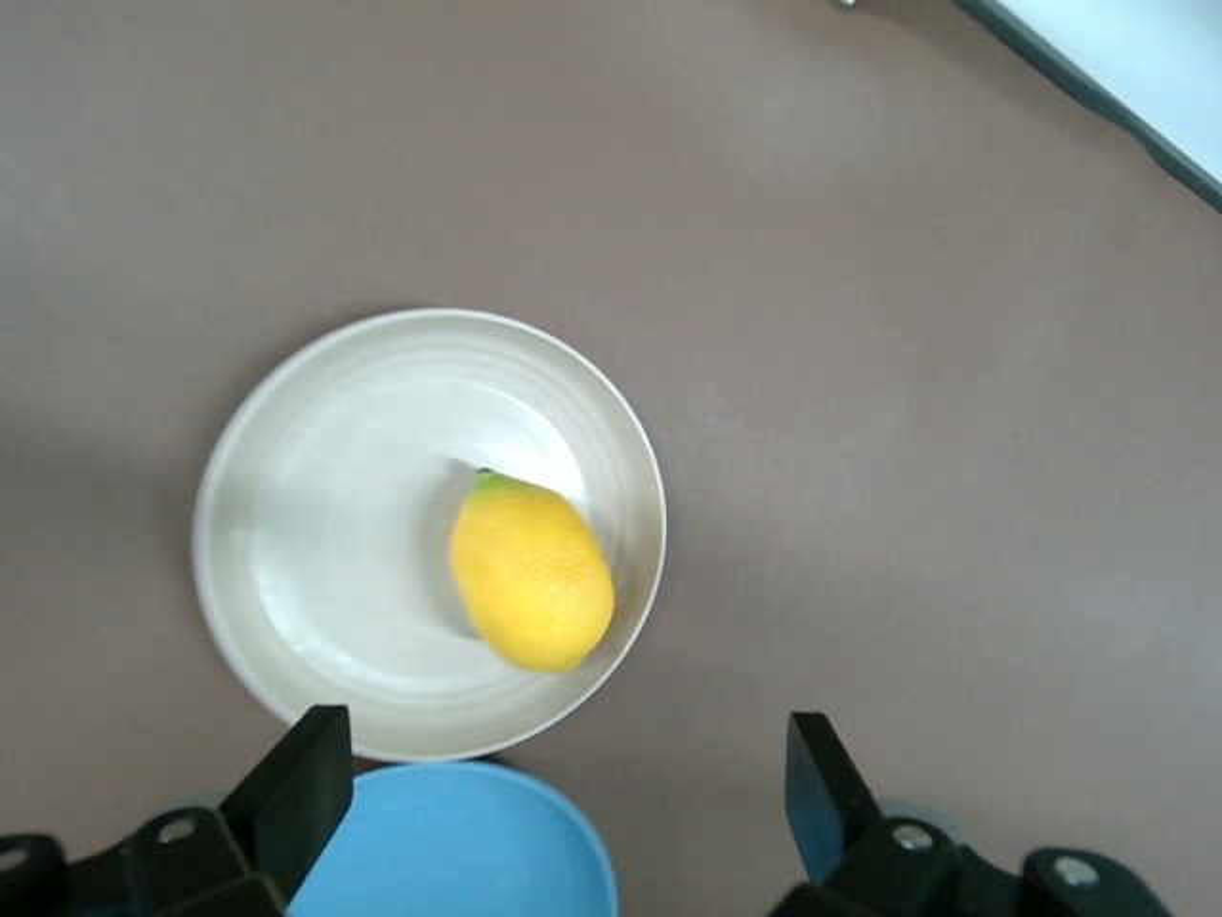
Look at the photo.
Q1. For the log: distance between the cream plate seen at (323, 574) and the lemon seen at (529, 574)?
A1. 95 millimeters

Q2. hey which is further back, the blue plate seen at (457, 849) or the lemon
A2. the blue plate

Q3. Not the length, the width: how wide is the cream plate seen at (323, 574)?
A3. 199 millimeters

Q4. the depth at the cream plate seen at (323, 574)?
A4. 316 millimeters

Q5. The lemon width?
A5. 72 millimeters

